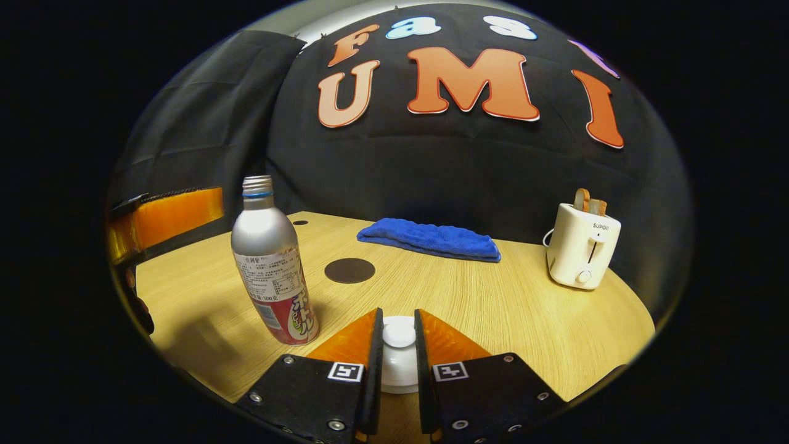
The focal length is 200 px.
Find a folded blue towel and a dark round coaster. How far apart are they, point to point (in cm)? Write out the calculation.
Folded blue towel: pixel (431, 239), depth ≈ 48.9 cm
Dark round coaster: pixel (349, 270), depth ≈ 37.1 cm
Offset across the image ≈ 19.0 cm
Depth offset = 48.9 - 37.1 = 11.8 cm
Straight-line distance = √(offset across the image² + depth offset²) = √(19.0² + 11.8²) = 22.4 cm
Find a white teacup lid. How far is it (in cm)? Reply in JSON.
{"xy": [399, 373], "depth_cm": 8.5}
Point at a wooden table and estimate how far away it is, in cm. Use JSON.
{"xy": [505, 308], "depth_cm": 25.3}
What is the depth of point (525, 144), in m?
0.394
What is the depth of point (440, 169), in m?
0.539
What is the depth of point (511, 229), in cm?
51.5
